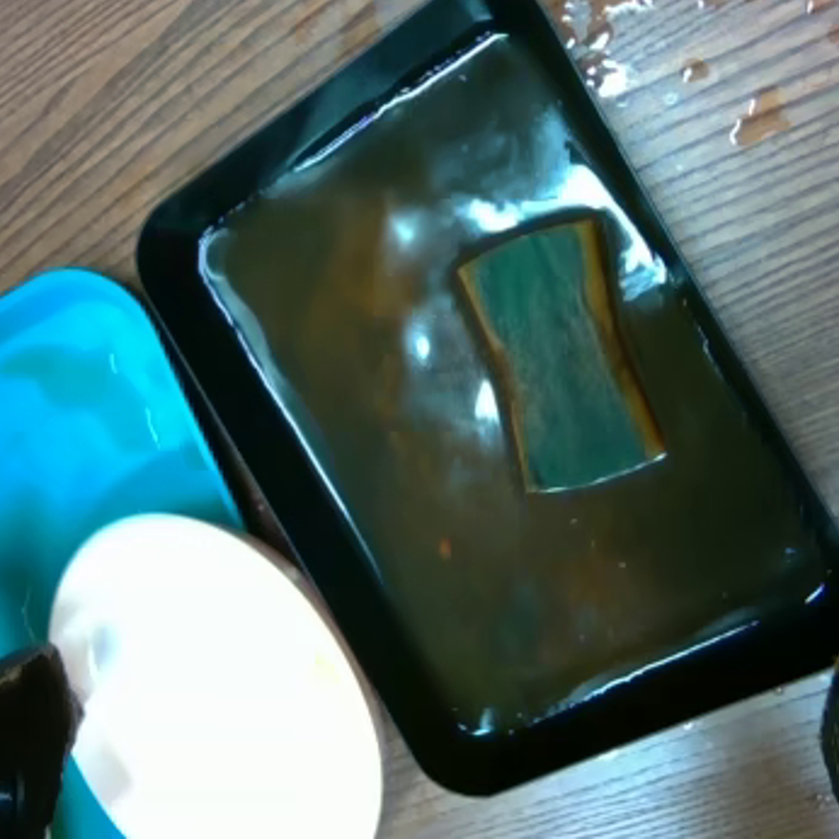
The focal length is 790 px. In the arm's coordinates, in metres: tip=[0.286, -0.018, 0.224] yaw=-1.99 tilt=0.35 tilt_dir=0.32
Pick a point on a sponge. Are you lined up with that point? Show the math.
Sponge: pixel (561, 350)
Going straight down, the gripper lands at: (585, 392)
Gap right in the picture ≈ -0.010 m
Gap up in the picture ≈ 0.017 m
Picture right, in the arm's axes = (cos(yaw), sin(yaw)) = (cos(-1.99), sin(-1.99)) = (-0.407, -0.913)
Picture up, in the arm's axes = (-sin(yaw), cos(yaw)) = (0.913, -0.407)
Move = gap right × picture right + gap up × picture up = -0.010 × (-0.407, -0.913) + 0.017 × (0.913, -0.407) = (0.020, 0.002) m
New position = tip + move = (0.286, -0.018) + (0.020, 0.002) = (0.306, -0.016) m
Length of the move = √(0.020² + 0.002²) = 0.02010 m
Lined up (within 0.02 m)? 0.02010 ≥ 0.02, so no
